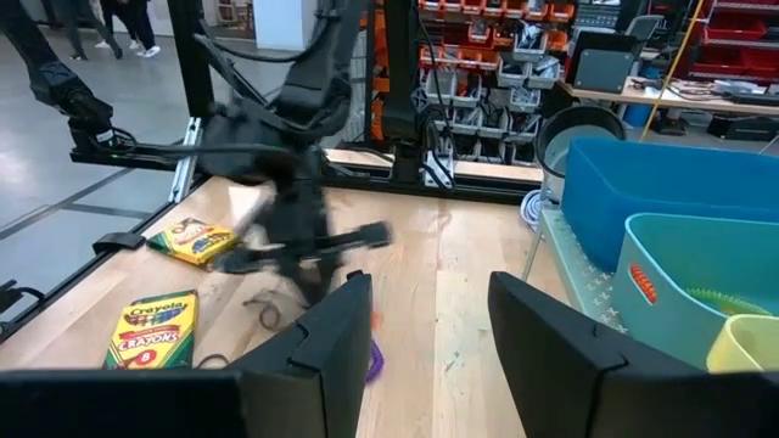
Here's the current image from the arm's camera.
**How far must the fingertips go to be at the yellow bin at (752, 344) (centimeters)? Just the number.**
16.3

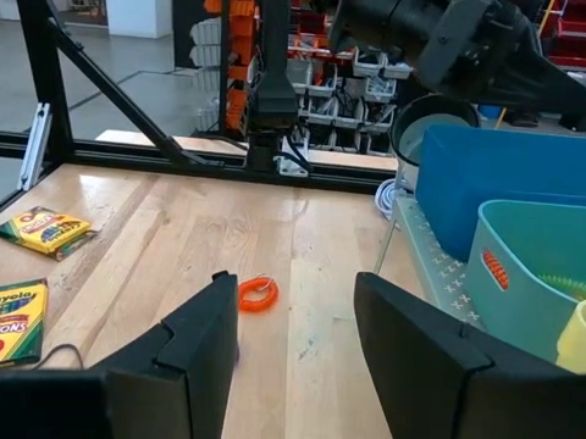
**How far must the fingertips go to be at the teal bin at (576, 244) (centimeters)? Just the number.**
25.8

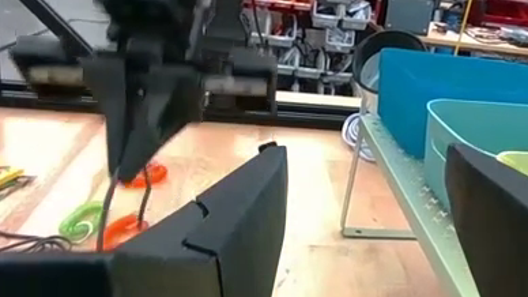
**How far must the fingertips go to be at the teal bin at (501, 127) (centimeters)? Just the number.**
27.9

